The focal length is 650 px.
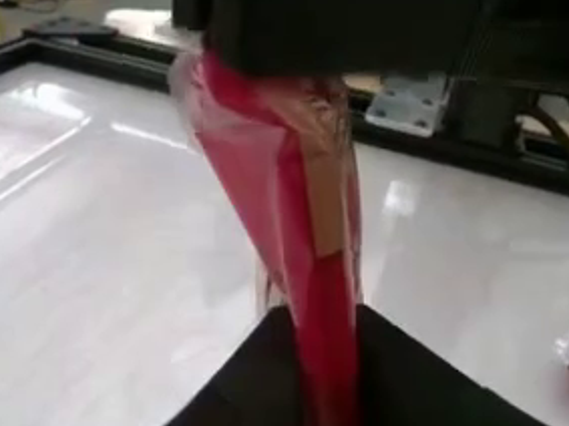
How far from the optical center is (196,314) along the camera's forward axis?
0.961 feet

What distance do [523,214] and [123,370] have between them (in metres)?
0.289

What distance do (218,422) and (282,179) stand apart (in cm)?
2.9

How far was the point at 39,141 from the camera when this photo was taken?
41.7cm

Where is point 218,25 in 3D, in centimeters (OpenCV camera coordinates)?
(-0.7, -2.0, 7.1)

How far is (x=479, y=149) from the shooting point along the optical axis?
476 mm

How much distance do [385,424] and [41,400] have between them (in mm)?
196

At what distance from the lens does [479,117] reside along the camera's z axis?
476 mm

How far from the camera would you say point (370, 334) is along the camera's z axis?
9.0 centimetres

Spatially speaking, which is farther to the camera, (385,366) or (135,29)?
(135,29)

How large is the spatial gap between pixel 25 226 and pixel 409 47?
11.71 inches

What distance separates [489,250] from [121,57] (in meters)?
0.333

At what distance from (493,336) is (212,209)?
0.546ft

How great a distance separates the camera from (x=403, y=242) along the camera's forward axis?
37.8 cm

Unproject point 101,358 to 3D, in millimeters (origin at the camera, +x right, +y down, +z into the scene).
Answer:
(-74, 59, 259)

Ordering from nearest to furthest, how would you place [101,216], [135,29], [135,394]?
1. [135,394]
2. [101,216]
3. [135,29]

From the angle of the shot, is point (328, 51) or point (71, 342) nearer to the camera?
point (328, 51)

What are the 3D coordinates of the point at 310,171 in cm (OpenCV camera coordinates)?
(0.3, -0.5, 7.7)

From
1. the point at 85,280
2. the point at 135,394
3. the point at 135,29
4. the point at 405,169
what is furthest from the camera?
the point at 135,29

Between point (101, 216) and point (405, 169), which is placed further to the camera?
point (405, 169)

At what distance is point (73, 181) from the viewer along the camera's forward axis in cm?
38.0

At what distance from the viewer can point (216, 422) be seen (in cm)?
6.5

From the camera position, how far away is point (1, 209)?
0.342 meters
